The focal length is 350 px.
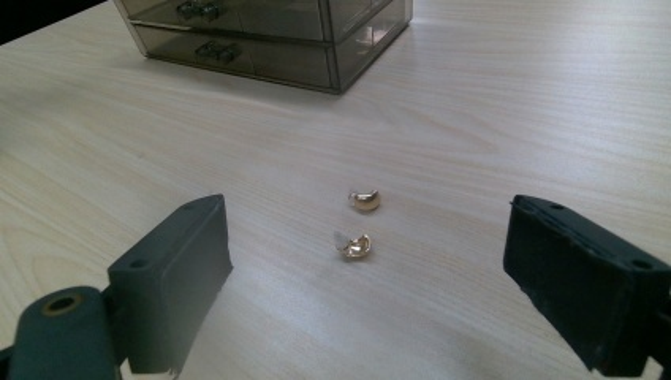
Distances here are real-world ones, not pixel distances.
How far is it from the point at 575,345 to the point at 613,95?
7.56 inches

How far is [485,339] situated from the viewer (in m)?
0.122

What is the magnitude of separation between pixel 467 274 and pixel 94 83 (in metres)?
0.359

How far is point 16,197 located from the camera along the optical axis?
0.712 feet

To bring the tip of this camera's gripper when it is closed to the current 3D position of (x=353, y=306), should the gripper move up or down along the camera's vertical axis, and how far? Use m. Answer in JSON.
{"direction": "down", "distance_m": 0.040}

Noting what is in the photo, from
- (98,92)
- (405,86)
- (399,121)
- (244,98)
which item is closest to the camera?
(399,121)

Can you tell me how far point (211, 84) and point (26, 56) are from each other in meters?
0.287

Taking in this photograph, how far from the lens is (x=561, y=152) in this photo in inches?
6.96

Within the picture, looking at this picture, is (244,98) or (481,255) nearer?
(481,255)

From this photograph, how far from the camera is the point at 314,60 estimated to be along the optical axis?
9.26 inches

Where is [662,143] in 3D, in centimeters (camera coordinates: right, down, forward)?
(16.4, -2.3, 17.1)

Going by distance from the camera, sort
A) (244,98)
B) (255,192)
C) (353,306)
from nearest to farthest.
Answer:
(353,306) < (255,192) < (244,98)

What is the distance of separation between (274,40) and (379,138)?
0.107 m

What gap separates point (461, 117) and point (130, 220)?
0.199 metres

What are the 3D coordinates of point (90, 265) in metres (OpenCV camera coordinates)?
(-0.121, 0.038, 0.170)

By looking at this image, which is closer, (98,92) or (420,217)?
(420,217)

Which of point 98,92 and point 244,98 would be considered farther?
point 98,92

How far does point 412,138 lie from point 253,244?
0.107 m

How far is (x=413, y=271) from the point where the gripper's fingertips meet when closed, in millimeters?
48

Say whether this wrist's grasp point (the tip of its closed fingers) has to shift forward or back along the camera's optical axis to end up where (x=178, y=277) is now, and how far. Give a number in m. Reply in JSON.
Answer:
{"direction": "back", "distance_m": 0.044}

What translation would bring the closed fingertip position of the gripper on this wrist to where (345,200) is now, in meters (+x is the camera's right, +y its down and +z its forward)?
(-0.003, -0.001, 0.064)

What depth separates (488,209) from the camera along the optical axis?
6.29 inches

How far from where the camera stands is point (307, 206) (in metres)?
0.177

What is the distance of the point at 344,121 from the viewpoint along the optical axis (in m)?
0.222

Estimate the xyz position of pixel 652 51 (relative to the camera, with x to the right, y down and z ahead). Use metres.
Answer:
(0.207, -0.090, 0.224)

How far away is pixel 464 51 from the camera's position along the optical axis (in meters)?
0.260

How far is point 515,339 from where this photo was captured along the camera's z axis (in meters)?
0.120
